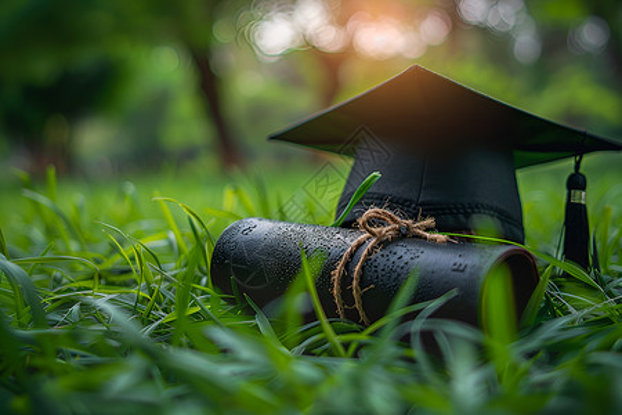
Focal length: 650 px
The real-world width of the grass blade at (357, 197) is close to 0.6 cm.
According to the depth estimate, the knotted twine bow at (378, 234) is 44.4 cm from the camera.
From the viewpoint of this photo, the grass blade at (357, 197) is 48.3 cm away.
